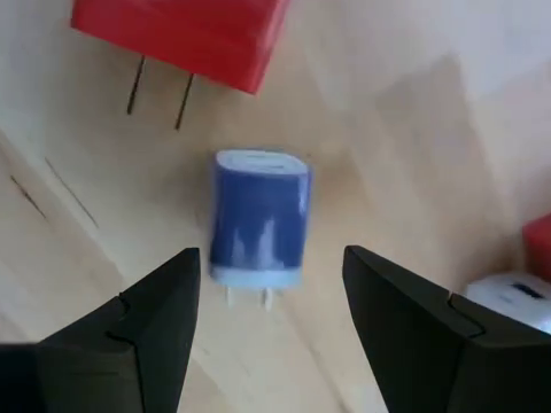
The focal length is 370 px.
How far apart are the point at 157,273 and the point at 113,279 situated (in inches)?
2.13

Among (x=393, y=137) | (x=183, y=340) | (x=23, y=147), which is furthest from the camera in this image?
(x=393, y=137)

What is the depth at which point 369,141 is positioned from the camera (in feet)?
0.42

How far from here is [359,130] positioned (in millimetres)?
127

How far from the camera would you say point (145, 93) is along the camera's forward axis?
10.9 cm

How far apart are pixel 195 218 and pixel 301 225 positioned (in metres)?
0.04

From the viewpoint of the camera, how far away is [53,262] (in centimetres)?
12.3

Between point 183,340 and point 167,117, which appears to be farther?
point 167,117

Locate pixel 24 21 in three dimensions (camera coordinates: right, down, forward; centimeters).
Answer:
(-6.9, -5.1, 9.6)

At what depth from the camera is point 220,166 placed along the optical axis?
99mm

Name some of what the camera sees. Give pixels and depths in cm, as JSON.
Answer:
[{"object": "red plug block", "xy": [180, 41], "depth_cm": 8.2}, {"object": "small blue plug block", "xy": [261, 216], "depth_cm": 10.0}]

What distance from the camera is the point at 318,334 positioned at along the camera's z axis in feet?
0.51

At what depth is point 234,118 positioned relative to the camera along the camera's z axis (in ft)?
0.38

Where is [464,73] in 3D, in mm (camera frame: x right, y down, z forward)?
(61, -43, 126)

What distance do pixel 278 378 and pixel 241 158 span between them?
10.2 centimetres

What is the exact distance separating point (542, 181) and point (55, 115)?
172 millimetres

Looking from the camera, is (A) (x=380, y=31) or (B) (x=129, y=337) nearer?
(B) (x=129, y=337)

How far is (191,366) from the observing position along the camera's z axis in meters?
0.15
